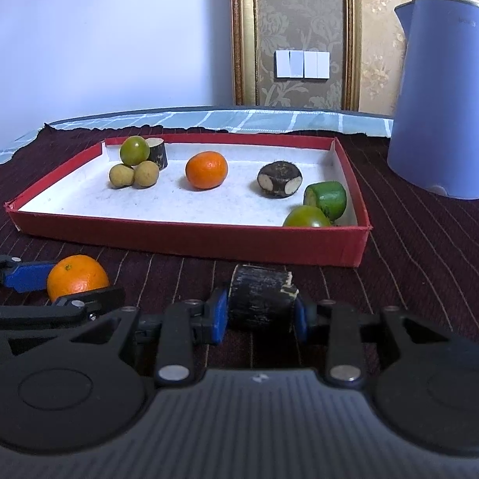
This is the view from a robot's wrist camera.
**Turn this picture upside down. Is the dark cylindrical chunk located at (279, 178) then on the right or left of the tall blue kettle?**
right

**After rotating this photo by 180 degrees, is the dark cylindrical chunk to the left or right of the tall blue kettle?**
right

